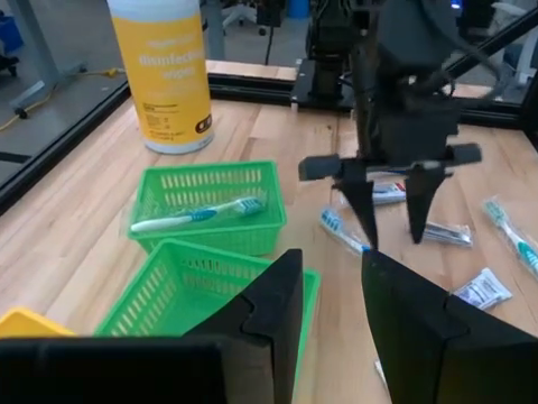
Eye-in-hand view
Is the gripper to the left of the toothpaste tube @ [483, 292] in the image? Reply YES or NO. YES
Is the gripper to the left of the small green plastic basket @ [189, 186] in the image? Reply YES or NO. NO
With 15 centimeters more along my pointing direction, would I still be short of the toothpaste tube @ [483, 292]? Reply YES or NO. YES
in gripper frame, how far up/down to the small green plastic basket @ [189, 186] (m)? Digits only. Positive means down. 0.066
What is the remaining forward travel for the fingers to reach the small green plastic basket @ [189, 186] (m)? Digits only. 0.298
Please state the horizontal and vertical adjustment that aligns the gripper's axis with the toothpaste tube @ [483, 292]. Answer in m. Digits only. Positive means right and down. 0.173, 0.151
